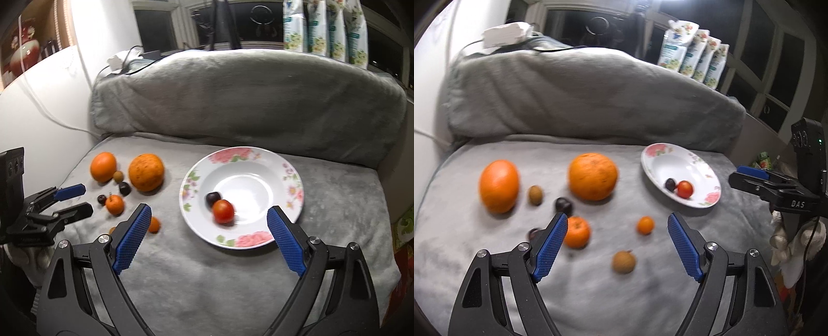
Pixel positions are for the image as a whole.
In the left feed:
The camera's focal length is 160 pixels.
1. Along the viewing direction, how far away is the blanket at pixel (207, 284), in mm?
150
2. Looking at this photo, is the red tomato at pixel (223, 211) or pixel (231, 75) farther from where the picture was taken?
pixel (231, 75)
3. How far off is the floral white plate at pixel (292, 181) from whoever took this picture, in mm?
214
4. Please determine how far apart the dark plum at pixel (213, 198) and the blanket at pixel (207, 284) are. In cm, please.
12.1
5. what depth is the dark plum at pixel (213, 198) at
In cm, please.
22.4
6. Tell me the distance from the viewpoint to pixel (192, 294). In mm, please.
142
